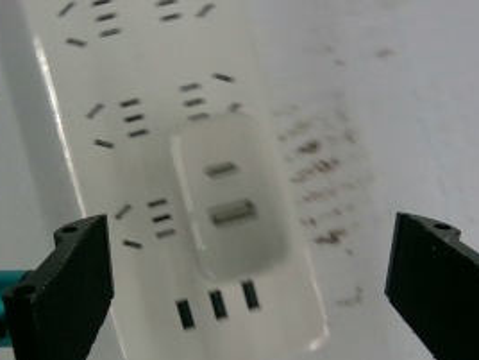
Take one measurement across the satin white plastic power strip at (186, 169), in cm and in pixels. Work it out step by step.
Physical size ≈ 8.3 cm
Endpoints: (80, 199), (276, 144)
Apparent size = √((276 − 80)² + (199 − 144)²) = 204 px
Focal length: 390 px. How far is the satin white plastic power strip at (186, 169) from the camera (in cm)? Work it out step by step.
Depth = focal length × physical size ÷ apparent size = 390 × 8.3 ÷ 204 = 15.9 cm
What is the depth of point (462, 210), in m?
0.20
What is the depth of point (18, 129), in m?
0.18
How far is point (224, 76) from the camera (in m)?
0.16
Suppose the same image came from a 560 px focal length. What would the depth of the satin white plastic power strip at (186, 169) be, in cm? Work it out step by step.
Depth = focal length × physical size ÷ apparent size = 560 × 8.3 ÷ 204 = 22.8 cm
